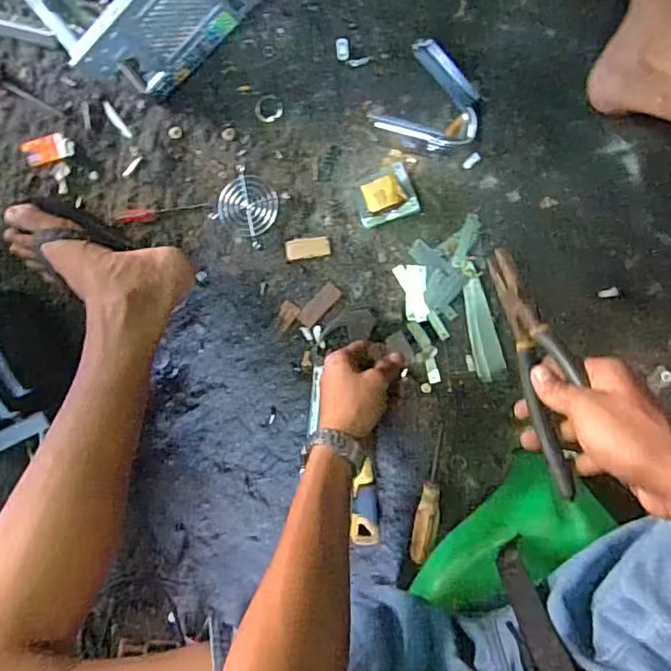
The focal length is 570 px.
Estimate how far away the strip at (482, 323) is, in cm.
66.0
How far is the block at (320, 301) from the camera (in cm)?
69.1
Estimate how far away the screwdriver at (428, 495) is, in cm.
65.9
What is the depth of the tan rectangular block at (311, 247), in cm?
68.2
